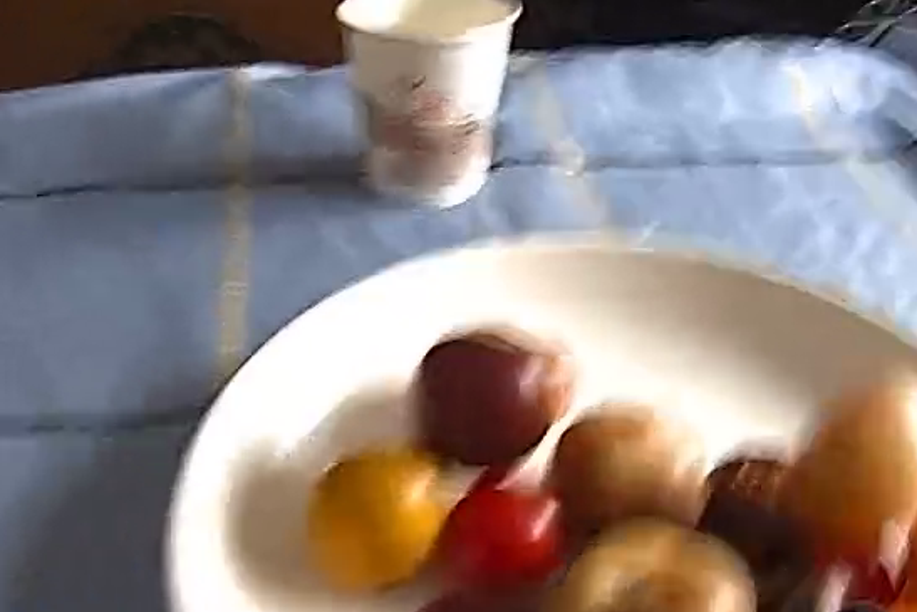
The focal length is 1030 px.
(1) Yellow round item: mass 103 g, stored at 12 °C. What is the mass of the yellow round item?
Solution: 103 g
(2) quick check: the object at 683,304 or the dark red plum at 493,391 closer to cam? Use a full sentence.
Solution: Of the dark red plum at 493,391 and the object at 683,304, the one nearer the lens is the dark red plum.
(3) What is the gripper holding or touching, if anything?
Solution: No gripper can be seen in the photo, so nothing is shown being held or touched.
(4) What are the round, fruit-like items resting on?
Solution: They are resting on a large, pale plate.
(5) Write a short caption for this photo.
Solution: A blurry view of round, colourful fruit-like items on a pale plate, with a small cup behind it on a blue cloth.
